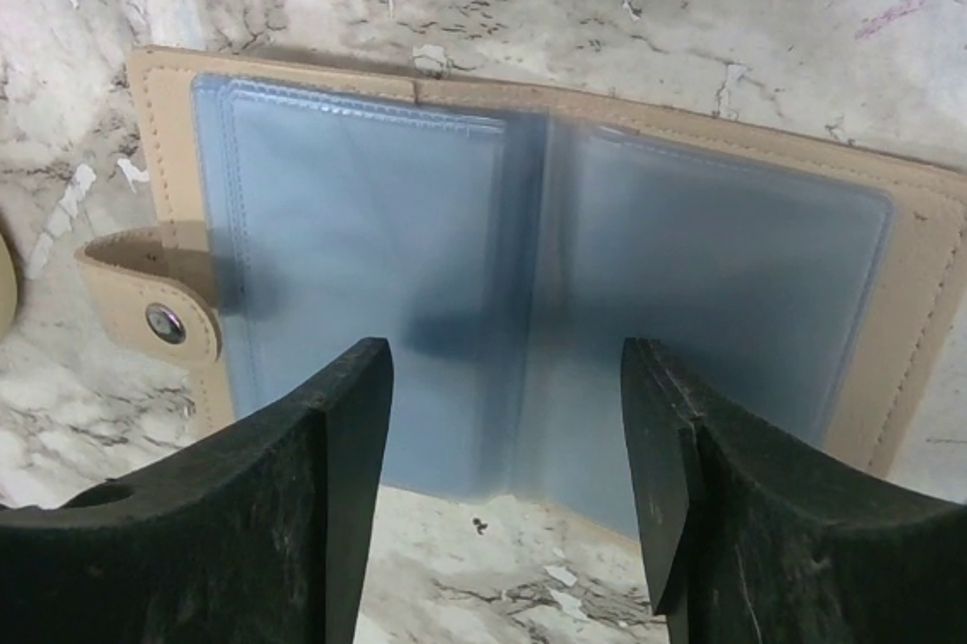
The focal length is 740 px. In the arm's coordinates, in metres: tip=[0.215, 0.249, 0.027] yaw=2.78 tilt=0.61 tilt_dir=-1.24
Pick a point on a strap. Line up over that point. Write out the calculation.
Strap: at (157, 317)
Spot straight below the gripper: (533, 326)
Error right in the image ≈ -0.070 m
Error up in the image ≈ 0.004 m
Image right, in the arm's axes = (cos(yaw), sin(yaw)) = (cos(2.78), sin(2.78)) = (-0.935, 0.354)
Image up, in the arm's axes = (-sin(yaw), cos(yaw)) = (-0.354, -0.935)
Move = error right × image right + error up × image up = -0.070 × (-0.935, 0.354) + 0.004 × (-0.354, -0.935) = (0.064, -0.029) m
Goal = tip + move = (0.215, 0.249) + (0.064, -0.029) = (0.279, 0.220) m
Length of the move = √(0.064² + (-0.029)²) = 0.070 m
Lined up to begin with (within 0.02 m)? 0.070 ≥ 0.02, so no
